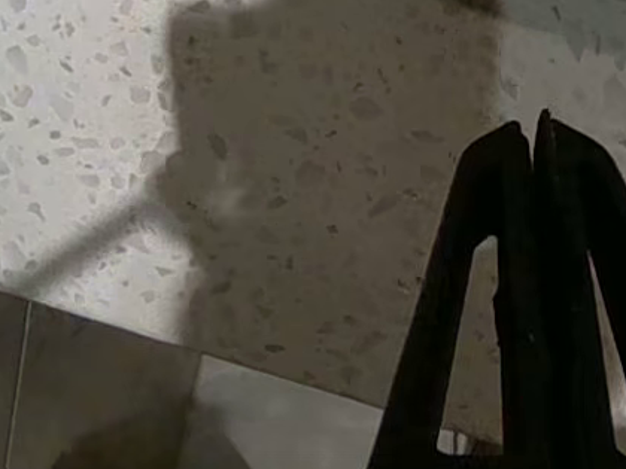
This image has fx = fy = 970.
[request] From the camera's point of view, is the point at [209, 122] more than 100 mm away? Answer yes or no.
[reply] Yes.
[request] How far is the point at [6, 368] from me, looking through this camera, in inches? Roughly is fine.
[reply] 25 in.
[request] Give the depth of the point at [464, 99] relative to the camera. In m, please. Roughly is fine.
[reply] 0.18 m.
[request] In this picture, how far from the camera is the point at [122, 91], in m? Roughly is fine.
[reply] 0.20 m.
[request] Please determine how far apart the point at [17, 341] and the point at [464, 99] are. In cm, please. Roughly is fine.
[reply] 52 cm.
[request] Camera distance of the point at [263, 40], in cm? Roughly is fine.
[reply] 19 cm.
